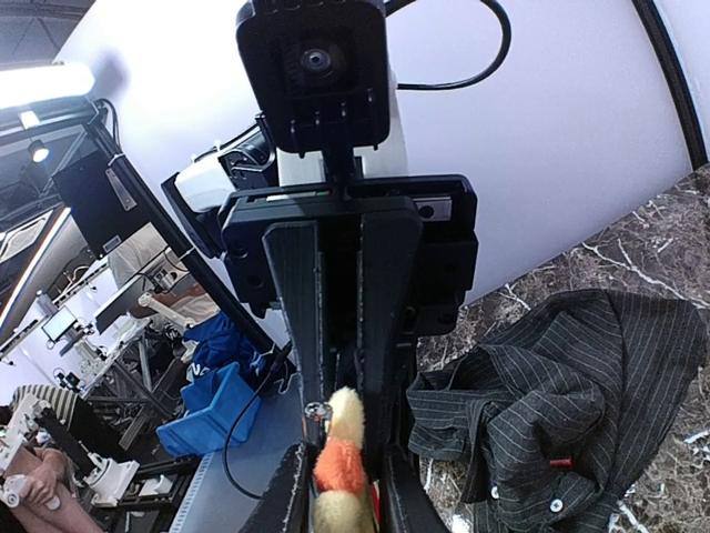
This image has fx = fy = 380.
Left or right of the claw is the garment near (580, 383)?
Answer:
right
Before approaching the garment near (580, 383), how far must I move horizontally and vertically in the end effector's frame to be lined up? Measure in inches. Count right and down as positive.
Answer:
(9.2, 6.0)
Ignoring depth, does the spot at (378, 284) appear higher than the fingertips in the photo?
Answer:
yes
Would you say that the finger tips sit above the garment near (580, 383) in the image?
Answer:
no
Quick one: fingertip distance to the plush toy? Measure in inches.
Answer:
0.8
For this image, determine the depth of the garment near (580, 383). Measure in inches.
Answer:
12.4
